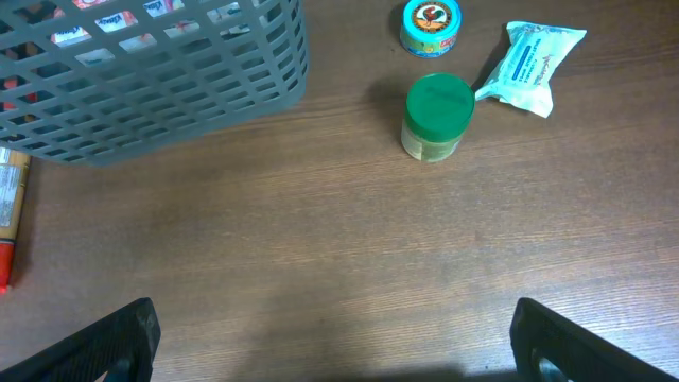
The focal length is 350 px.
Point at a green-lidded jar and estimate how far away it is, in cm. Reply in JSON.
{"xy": [439, 104], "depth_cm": 33.7}
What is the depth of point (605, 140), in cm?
39.1
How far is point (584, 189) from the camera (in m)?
0.379
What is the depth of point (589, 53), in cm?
42.5
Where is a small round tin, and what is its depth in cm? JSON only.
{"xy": [432, 17], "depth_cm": 42.7}
